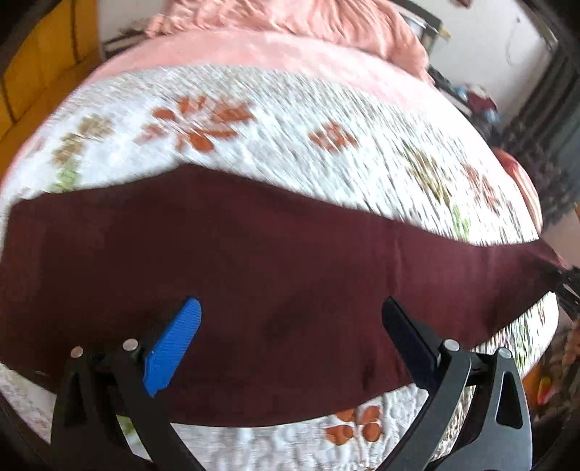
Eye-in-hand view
Question: The spot at pixel (290, 254) and the floral quilt at (275, 123): how much farther off is the second one in cm?
Answer: 9.4

Question: At what distance from the camera does the spot at pixel (241, 205) appear in cm?
Answer: 20.0

Question: Under 40 cm from the camera, the spot at pixel (318, 151)?
Answer: yes

Question: Estimate the distance between the camera and the spot at pixel (197, 133). [cm]
Answer: 24.4

Question: At what distance from the camera does the spot at pixel (299, 360) appear in cm?
Answer: 15.1

Question: What depth does the camera see the spot at pixel (290, 221) at in cm?
Answer: 20.5

